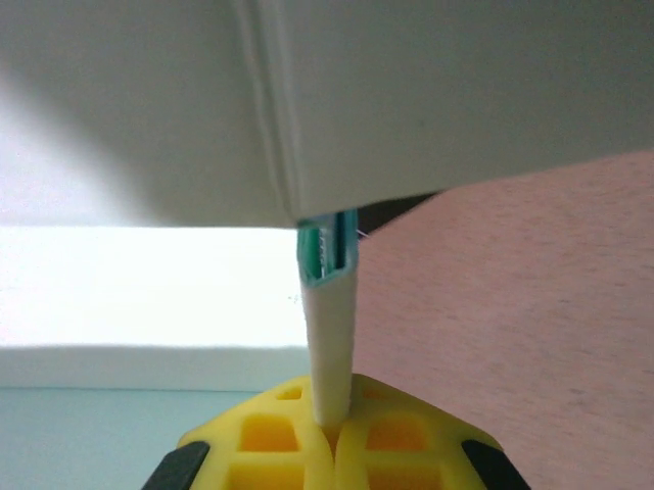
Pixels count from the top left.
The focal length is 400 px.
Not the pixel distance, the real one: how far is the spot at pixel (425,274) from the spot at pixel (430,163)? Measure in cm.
43.1
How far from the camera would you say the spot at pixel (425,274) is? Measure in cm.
46.0
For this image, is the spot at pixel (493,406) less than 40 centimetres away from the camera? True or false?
True.
